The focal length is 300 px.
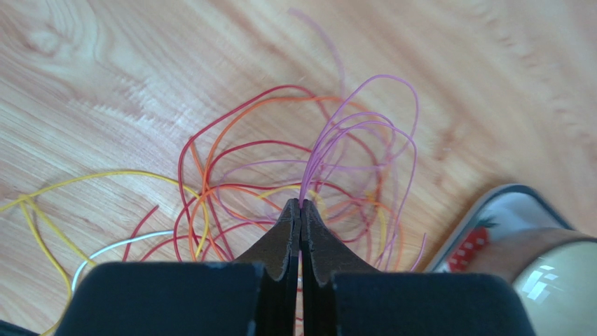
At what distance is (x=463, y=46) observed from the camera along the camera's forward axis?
0.762 ft

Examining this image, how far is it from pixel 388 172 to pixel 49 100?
0.231 metres

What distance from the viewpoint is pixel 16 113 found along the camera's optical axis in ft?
0.574

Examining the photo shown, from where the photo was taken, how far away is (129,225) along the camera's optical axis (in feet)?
0.663

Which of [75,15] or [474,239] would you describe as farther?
[474,239]

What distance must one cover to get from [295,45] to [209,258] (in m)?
0.162

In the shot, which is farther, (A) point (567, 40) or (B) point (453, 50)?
(A) point (567, 40)

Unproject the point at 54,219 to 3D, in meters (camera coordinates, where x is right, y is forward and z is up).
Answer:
(-0.159, 0.191, -0.031)

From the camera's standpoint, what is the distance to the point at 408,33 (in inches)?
8.65

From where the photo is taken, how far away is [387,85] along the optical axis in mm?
224

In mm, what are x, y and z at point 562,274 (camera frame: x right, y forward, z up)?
(226, 261, -91)

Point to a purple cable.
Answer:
(389, 76)

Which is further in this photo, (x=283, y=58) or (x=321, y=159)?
(x=321, y=159)

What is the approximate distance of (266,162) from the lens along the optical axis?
0.706ft

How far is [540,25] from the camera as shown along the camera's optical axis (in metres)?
0.244

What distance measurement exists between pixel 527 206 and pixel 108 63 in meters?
0.339

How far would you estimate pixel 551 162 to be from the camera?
0.910ft

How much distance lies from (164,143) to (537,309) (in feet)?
1.132
